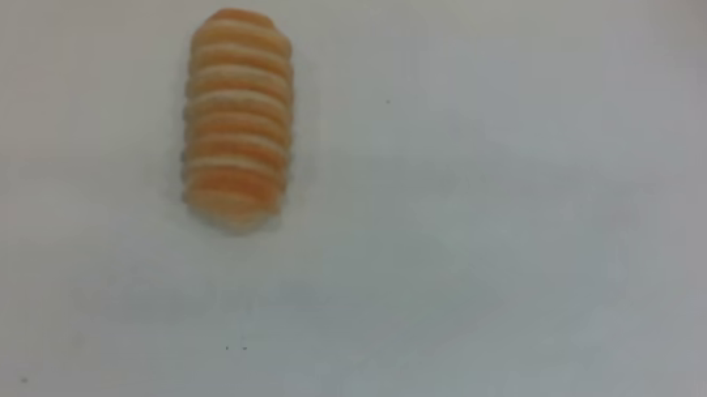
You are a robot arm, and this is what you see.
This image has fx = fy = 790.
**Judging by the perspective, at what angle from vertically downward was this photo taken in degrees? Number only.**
32

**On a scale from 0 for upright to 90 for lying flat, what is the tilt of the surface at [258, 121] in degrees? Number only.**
70

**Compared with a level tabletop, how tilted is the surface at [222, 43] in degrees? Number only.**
6

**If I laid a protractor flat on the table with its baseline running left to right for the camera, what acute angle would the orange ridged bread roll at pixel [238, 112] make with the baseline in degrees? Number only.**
88

